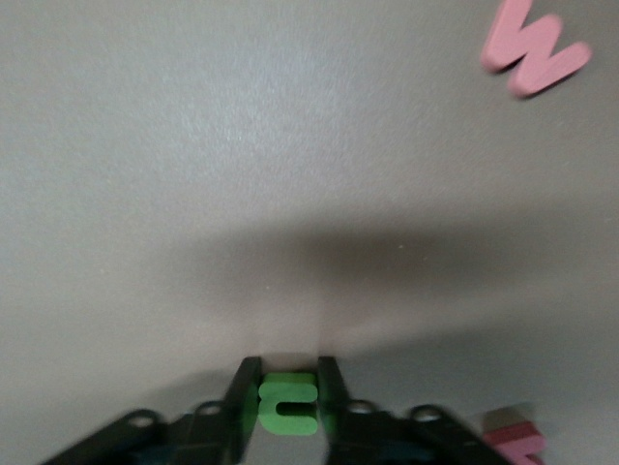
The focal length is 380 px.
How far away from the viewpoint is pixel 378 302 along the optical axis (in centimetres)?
14.8

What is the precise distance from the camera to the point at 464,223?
0.466 ft

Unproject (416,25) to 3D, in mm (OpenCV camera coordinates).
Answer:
(37, -76, 133)

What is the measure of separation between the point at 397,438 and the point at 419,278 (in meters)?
0.059

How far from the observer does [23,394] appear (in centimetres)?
15.9

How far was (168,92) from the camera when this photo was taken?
0.458 ft

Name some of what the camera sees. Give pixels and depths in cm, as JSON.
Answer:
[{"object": "green letter", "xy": [287, 405], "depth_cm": 15.3}]

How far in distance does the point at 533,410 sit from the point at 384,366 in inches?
2.50

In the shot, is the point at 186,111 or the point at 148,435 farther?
the point at 186,111

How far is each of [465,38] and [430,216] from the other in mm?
65

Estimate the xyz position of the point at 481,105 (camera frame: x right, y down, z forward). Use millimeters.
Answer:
(62, -48, 136)

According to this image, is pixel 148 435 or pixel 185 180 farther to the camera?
pixel 185 180

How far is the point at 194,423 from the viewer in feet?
0.359

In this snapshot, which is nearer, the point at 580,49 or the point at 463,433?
the point at 463,433

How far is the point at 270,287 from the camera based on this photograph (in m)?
0.148

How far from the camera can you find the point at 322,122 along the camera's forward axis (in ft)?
0.457

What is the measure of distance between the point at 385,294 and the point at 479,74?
0.290ft

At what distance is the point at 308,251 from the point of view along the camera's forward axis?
0.146 meters
